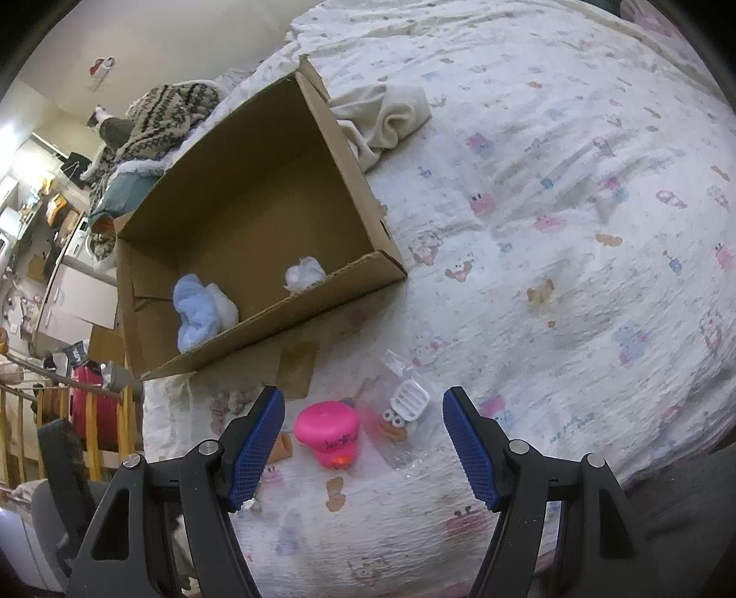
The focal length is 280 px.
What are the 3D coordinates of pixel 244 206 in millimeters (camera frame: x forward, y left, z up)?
(294, 144, 133)

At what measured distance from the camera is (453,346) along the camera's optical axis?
0.573 ft

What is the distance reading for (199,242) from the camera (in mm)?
316

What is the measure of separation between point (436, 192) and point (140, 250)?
0.355 meters

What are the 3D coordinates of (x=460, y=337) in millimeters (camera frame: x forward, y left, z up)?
(174, -60, -12)

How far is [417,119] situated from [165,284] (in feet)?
1.200

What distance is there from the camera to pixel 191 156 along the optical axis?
0.654ft

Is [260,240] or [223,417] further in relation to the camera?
[260,240]

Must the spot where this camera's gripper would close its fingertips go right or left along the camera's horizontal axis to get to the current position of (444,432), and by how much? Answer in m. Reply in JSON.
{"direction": "right", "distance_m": 0.046}

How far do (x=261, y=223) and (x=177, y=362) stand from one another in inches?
6.69

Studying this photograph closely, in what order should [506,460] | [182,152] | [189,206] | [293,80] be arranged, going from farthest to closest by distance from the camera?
[182,152] → [189,206] → [293,80] → [506,460]

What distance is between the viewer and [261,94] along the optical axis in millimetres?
169

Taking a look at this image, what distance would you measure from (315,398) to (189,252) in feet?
0.890

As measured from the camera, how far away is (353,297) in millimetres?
228

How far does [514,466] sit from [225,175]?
332mm

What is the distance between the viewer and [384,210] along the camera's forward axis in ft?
0.826

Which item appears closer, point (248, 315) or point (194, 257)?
point (248, 315)

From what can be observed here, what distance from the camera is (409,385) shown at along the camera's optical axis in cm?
17.1

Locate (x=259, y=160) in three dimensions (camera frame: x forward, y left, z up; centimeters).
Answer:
(25.1, 11.2, 16.7)

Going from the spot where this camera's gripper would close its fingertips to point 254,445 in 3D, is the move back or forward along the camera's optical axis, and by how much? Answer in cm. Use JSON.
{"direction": "back", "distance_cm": 4.8}

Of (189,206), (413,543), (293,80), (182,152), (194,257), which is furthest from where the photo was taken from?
(182,152)

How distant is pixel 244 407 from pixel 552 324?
26.7 cm

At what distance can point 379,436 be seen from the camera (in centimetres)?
17.9

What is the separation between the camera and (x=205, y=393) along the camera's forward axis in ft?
0.885

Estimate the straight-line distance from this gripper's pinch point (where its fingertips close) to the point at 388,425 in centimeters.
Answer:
5.9

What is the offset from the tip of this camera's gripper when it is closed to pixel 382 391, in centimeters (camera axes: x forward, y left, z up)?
(6.2, -1.0, -1.3)

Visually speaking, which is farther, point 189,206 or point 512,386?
point 189,206
